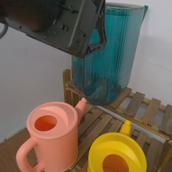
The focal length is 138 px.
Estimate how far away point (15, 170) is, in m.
0.462
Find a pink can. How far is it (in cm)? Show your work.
Location: (54, 146)
Edges: (29, 132), (77, 140)
Span in pixels = √((77 − 29)² + (140 − 132)²) = 49 px
Real span ≈ 9.8 cm
Depth = focal length × real span / span in pixels = 138 × 9.8 / 49 = 27.6 cm
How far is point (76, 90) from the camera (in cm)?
34.2
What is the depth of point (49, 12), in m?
0.126
